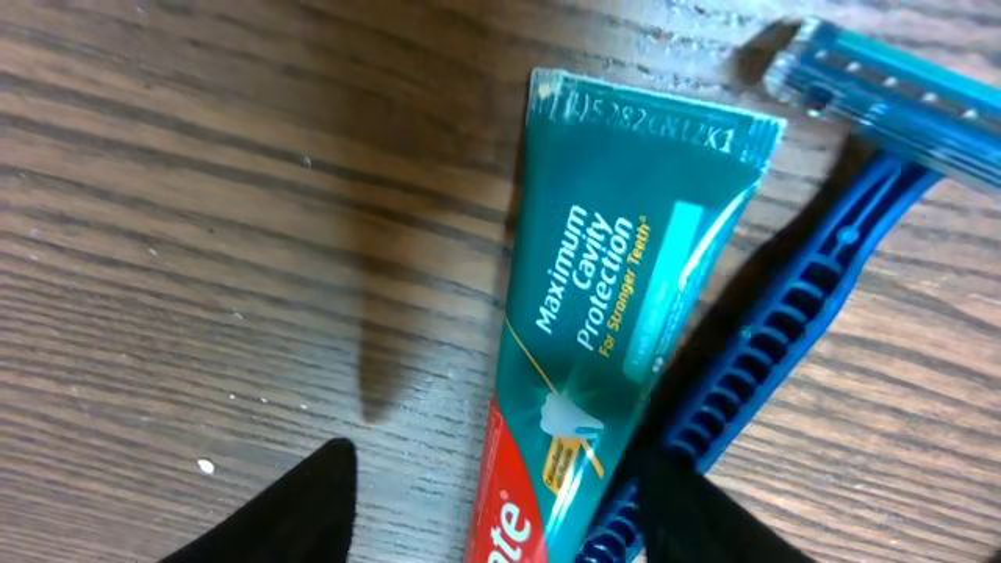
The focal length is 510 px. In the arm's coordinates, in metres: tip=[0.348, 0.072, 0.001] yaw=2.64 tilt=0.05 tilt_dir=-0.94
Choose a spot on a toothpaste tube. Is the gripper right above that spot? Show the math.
Toothpaste tube: pixel (648, 161)
Going straight down, the gripper lands at: (498, 462)
Gap right in the picture ≈ 0.021 m
Gap up in the picture ≈ 0.056 m
Picture right, in the arm's axes = (cos(yaw), sin(yaw)) = (cos(2.64), sin(2.64)) = (-0.877, 0.481)
Picture up, in the arm's axes = (-sin(yaw), cos(yaw)) = (-0.481, -0.877)
Move = gap right · picture right + gap up · picture up = 0.021 · (-0.877, 0.481) + 0.056 · (-0.481, -0.877) = (-0.045, -0.039) m
Target = tip + move = (0.348, 0.072) + (-0.045, -0.039) = (0.303, 0.033) m
Distance to move = √((-0.045)² + (-0.039)²) = 0.060 m
Lined up (within 0.02 m)? 0.060 ≥ 0.02, so no
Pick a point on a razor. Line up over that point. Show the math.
Razor: pixel (923, 110)
Going straight down, the gripper lands at: (498, 462)
Gap right in the picture ≈ 0.055 m
Gap up in the picture ≈ 0.063 m
Picture right, in the arm's axes = (cos(yaw), sin(yaw)) = (cos(2.64), sin(2.64)) = (-0.877, 0.481)
Picture up, in the arm's axes = (-sin(yaw), cos(yaw)) = (-0.481, -0.877)
Move = gap right · picture right + gap up · picture up = 0.055 · (-0.877, 0.481) + 0.063 · (-0.481, -0.877) = (-0.079, -0.029) m
Target = tip + move = (0.348, 0.072) + (-0.079, -0.029) = (0.269, 0.043) m
Distance to move = √((-0.079)² + (-0.029)²) = 0.084 m
Lined up to begin with (within 0.02 m)? 0.084 ≥ 0.02, so no
